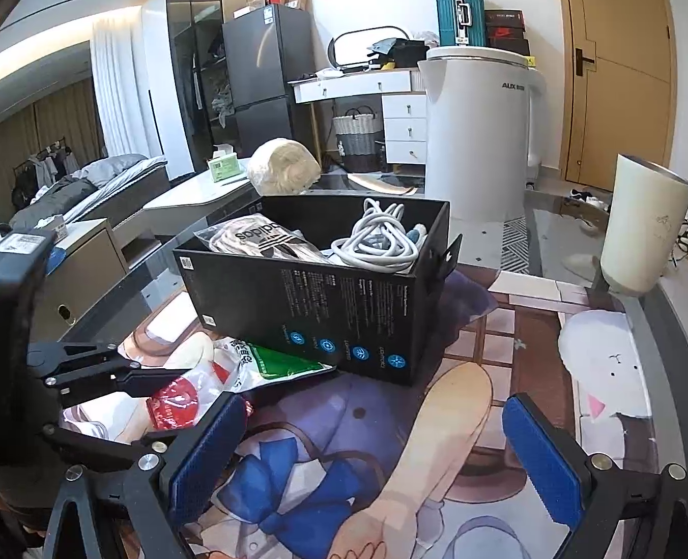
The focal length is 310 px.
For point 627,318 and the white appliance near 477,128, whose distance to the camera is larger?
the white appliance near 477,128
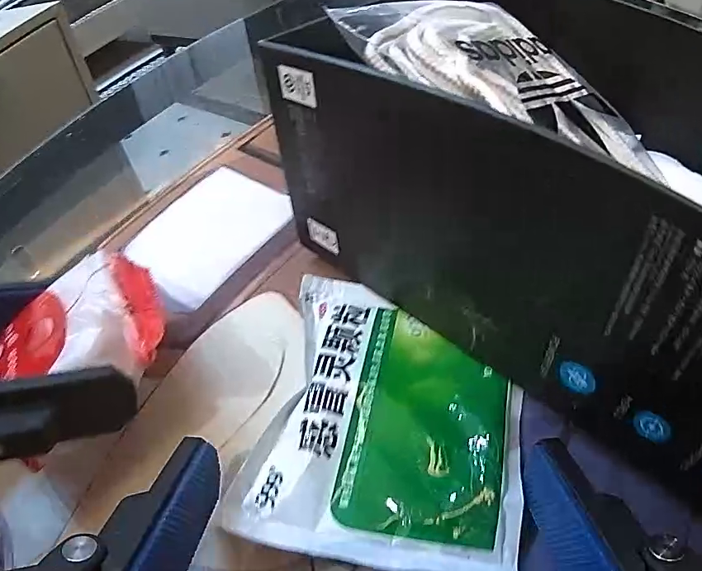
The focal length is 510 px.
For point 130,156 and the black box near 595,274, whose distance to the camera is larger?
point 130,156
